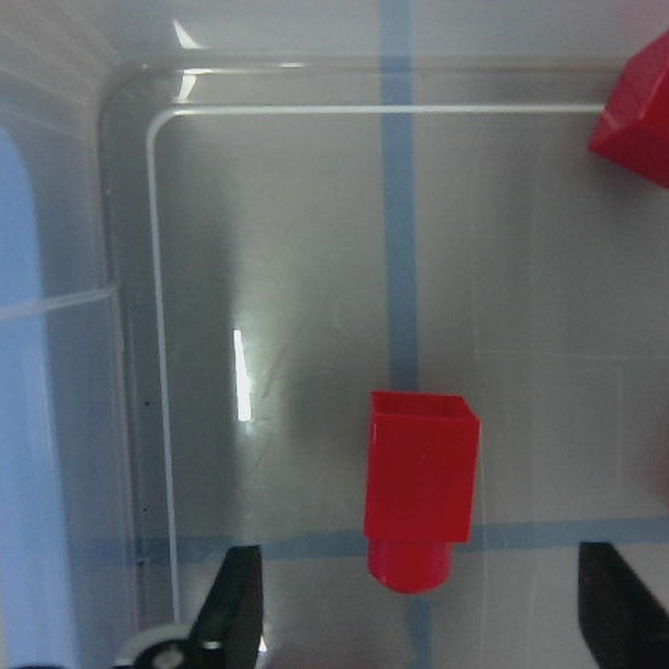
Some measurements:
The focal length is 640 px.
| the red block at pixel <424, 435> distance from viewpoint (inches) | 7.3 |
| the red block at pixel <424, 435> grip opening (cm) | 3.0 |
